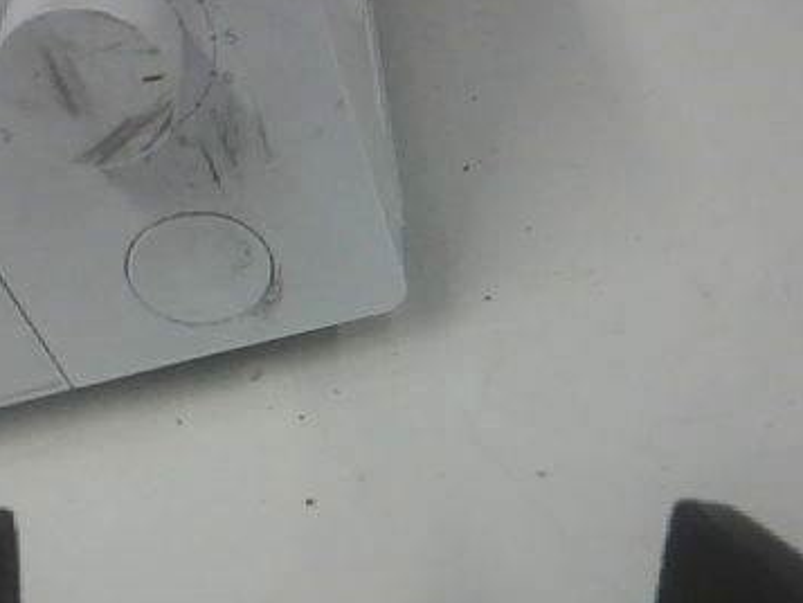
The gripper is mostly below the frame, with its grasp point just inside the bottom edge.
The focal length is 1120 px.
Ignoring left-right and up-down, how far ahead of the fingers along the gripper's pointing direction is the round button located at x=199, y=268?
About 15.5 cm along the axis.
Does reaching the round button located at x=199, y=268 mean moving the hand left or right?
Left.
